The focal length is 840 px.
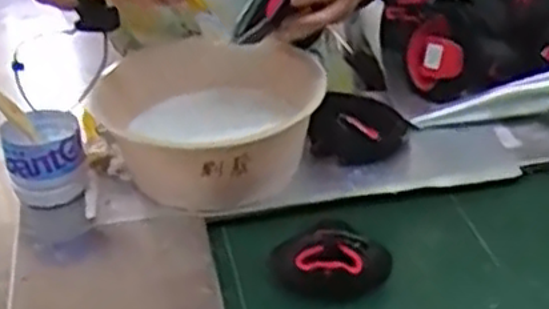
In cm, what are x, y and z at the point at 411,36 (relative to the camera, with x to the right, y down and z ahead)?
(21.2, -18.2, 133.3)

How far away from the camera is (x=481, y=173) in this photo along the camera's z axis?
1.16m

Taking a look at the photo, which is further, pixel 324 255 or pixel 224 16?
pixel 224 16

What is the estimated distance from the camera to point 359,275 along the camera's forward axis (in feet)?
3.25

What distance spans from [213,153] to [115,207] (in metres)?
0.20

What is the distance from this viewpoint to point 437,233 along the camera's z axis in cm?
105.7

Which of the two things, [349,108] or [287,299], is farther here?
[349,108]

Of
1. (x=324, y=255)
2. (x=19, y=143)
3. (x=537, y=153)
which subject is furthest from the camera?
(x=537, y=153)

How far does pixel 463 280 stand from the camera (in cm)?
97.0

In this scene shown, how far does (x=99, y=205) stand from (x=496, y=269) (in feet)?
1.70

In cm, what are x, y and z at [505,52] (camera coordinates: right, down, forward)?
(34.6, -15.2, 128.8)

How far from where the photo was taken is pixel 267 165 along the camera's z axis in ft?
3.57

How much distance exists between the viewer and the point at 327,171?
1151 millimetres

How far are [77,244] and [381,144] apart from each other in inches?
17.26

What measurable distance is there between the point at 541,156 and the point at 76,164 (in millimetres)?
639

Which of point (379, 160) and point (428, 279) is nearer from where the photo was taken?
point (428, 279)

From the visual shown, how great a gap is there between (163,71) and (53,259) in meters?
0.34

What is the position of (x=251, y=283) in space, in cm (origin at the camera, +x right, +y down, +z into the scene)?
(-2.9, 15.8, 102.6)

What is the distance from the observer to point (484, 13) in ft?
4.53

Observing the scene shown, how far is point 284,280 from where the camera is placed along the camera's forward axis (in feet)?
3.35

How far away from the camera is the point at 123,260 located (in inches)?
40.67

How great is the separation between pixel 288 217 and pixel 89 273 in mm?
266

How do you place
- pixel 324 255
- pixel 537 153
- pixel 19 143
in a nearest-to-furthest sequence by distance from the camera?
pixel 324 255 < pixel 19 143 < pixel 537 153
